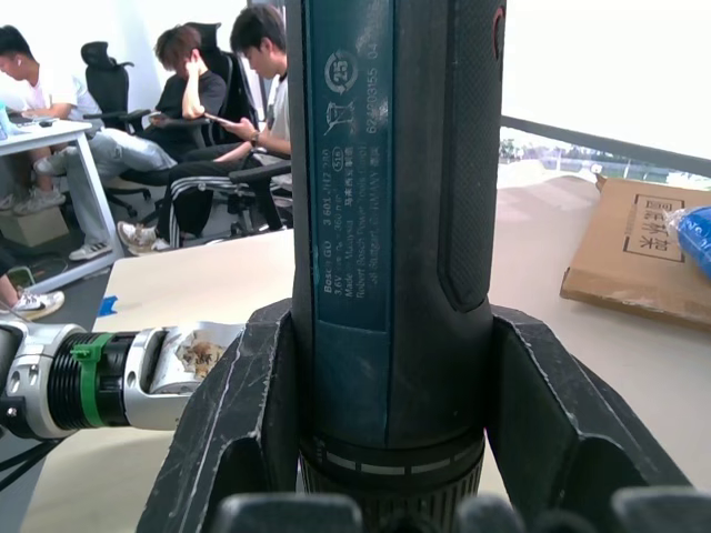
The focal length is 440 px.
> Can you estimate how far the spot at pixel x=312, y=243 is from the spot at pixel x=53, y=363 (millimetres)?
257
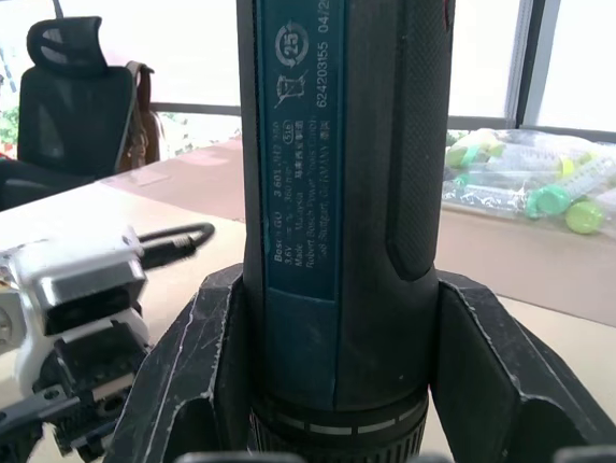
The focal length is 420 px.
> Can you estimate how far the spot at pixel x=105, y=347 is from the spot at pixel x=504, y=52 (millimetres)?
903
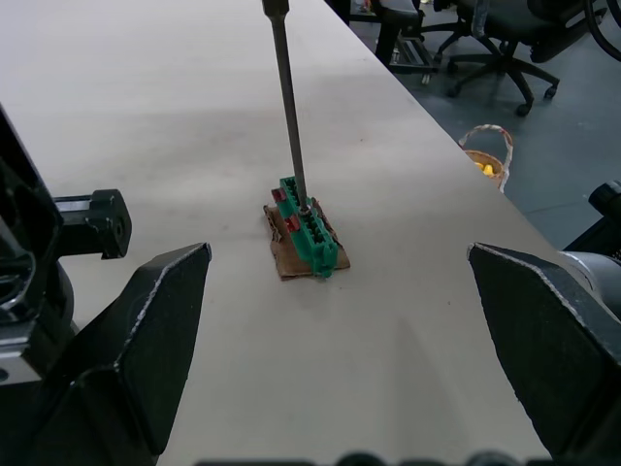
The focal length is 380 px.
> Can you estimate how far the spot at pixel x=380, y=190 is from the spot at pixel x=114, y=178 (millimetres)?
134
